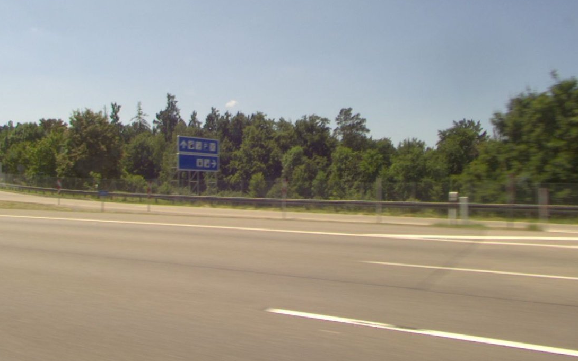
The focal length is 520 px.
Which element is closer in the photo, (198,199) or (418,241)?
(418,241)

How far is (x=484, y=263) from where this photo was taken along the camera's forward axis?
9455mm

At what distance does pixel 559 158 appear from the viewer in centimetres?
2516

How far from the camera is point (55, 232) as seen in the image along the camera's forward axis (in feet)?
44.8

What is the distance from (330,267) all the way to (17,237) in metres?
8.32

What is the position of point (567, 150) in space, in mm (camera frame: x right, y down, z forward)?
(13745, -1444, 27546)

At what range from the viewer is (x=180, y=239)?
40.4 feet

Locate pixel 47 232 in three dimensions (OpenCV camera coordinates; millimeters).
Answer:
(-6567, 1380, 13565)

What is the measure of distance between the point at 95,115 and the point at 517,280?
175 ft

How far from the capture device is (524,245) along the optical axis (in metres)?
11.8

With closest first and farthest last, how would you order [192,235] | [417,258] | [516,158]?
[417,258] < [192,235] < [516,158]

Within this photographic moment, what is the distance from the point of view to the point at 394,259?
976 cm

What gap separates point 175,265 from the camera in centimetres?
870

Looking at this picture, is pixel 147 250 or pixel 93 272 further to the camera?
pixel 147 250

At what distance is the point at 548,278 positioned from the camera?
26.8 feet

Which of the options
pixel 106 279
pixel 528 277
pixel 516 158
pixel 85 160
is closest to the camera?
pixel 106 279

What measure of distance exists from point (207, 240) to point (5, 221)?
921cm

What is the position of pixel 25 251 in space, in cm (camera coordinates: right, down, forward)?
(-542, 140, 1021)

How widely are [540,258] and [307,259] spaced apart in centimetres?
432

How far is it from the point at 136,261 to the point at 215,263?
1467 millimetres

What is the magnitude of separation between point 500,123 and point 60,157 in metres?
44.1

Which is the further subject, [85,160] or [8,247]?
[85,160]

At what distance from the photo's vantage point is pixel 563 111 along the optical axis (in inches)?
1032
